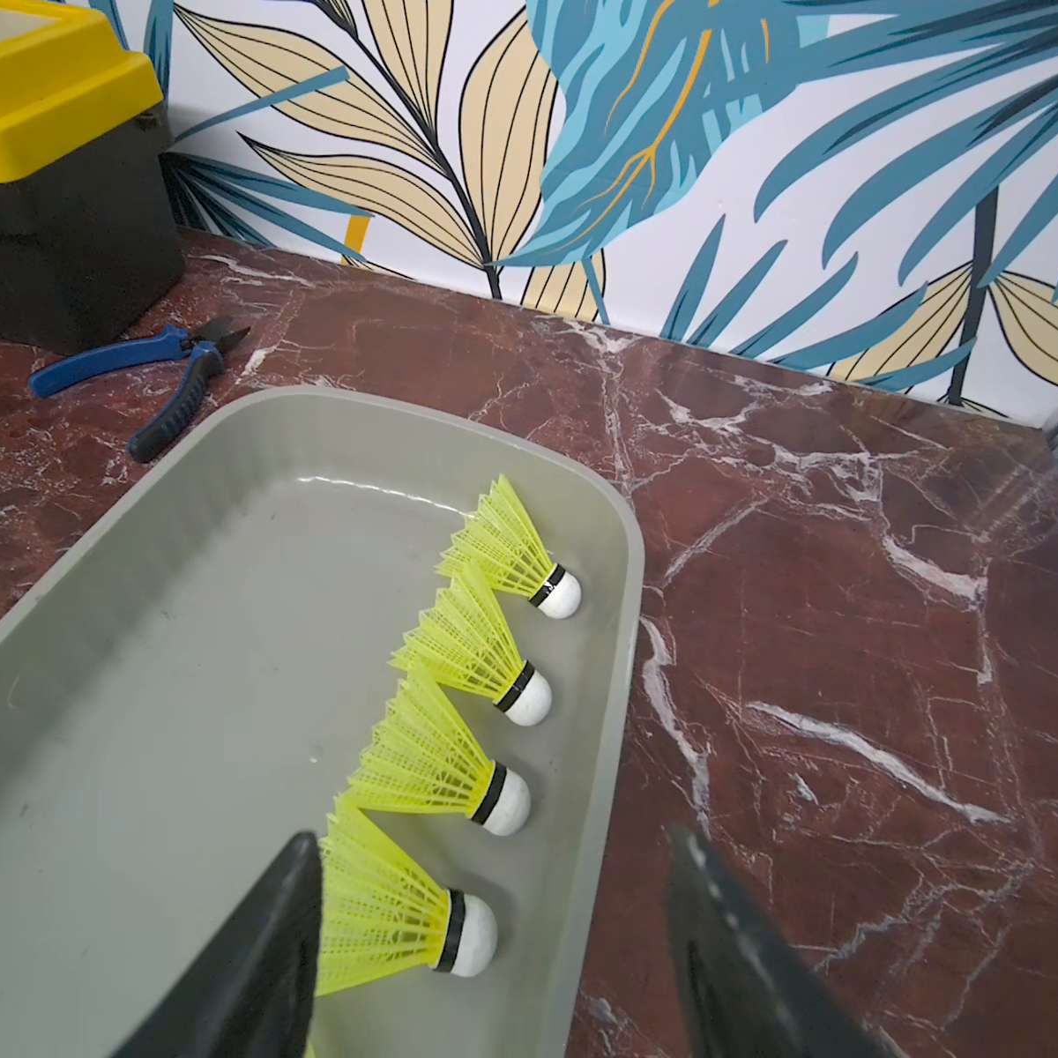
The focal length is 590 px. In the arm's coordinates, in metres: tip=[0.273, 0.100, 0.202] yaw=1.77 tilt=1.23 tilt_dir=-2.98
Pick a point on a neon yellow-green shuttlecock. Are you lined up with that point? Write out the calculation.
Neon yellow-green shuttlecock: at (397, 923)
Where the gripper would land if lowered vertically: (452, 1019)
Offset right in the image: about -0.022 m
Offset up in the image: about 0.022 m
Image right, in the arm's axes = (cos(yaw), sin(yaw)) = (cos(1.77), sin(1.77)) = (-0.198, 0.980)
Image up, in the arm's axes = (-sin(yaw), cos(yaw)) = (-0.980, -0.198)
Move = offset right * image right + offset up * image up = -0.022 * (-0.198, 0.980) + 0.022 * (-0.980, -0.198) = (-0.017, -0.026) m
Goal = tip + move = (0.273, 0.100) + (-0.017, -0.026) = (0.256, 0.074) m
Length of the move = sqrt((-0.017)^2 + (-0.026)^2) = 0.031 m
Lined up (within 0.02 m)? 0.031 >= 0.02, so no
